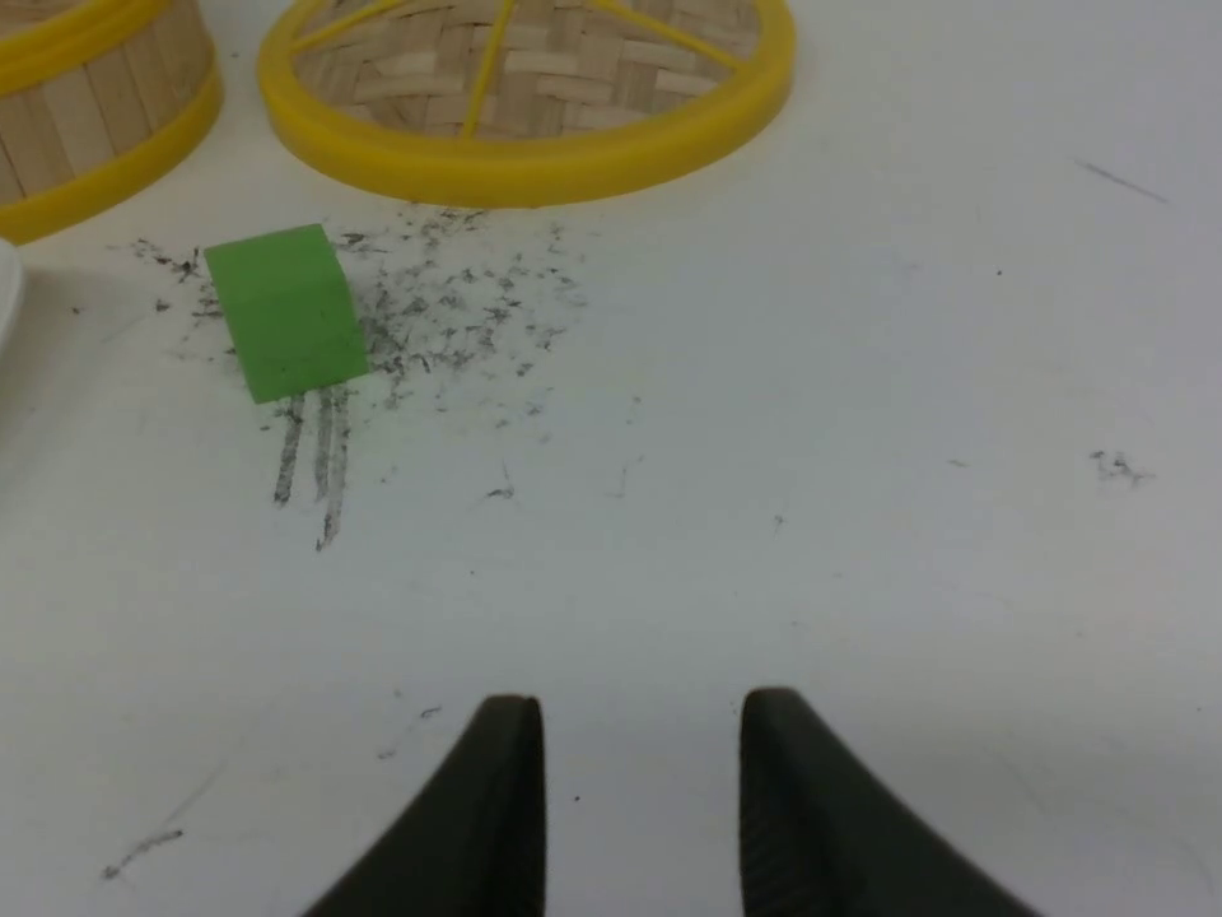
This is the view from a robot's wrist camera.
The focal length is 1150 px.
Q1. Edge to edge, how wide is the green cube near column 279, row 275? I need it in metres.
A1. The width of the green cube near column 279, row 275 is 0.035 metres.

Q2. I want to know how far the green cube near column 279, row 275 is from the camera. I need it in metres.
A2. From the viewpoint of this photo, the green cube near column 279, row 275 is 0.327 metres away.

